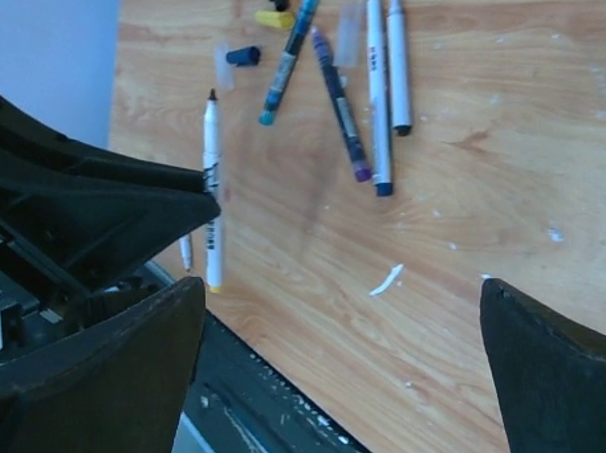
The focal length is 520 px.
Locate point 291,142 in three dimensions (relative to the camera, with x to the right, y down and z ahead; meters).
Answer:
(-0.009, -0.064, 0.392)

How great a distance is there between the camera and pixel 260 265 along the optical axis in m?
0.429

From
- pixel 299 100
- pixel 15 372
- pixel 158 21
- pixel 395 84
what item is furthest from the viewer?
pixel 158 21

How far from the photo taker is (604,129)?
0.689 feet

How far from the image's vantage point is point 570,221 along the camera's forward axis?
22.2cm

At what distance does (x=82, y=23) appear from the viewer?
2.386 feet

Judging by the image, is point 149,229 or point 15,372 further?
point 149,229

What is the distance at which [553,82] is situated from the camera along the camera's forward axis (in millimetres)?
228

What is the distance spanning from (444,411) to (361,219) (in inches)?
4.95

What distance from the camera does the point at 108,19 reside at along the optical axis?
74.1 centimetres

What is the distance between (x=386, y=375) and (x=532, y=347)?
0.222 meters

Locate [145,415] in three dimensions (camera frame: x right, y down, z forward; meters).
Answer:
(-0.032, 0.039, 0.109)

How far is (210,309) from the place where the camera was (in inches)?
19.75

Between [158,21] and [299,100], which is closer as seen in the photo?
[299,100]

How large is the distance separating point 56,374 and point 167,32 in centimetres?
55.6

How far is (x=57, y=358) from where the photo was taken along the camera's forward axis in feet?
0.296

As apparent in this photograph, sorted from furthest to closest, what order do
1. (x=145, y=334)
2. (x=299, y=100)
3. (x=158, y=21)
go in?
1. (x=158, y=21)
2. (x=299, y=100)
3. (x=145, y=334)

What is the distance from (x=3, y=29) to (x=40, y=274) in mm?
565

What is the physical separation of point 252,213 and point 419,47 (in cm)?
20.5

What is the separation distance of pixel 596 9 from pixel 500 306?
0.163m

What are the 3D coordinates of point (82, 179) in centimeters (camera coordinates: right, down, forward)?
(-10.4, -2.2, 25.3)

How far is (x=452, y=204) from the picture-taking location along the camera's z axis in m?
0.274
